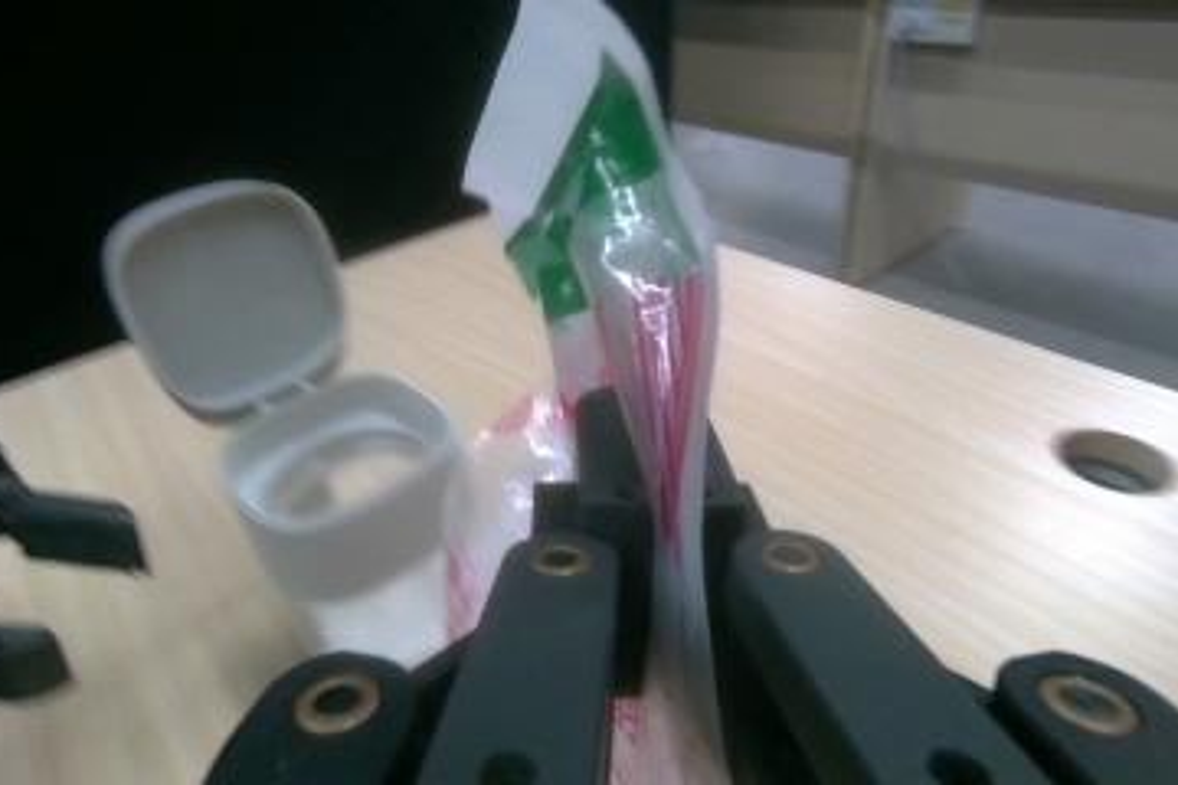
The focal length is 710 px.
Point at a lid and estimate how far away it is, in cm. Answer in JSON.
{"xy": [220, 276], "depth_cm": 24.9}
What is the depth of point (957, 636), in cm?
27.7
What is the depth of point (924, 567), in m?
0.306
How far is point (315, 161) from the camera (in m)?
0.828
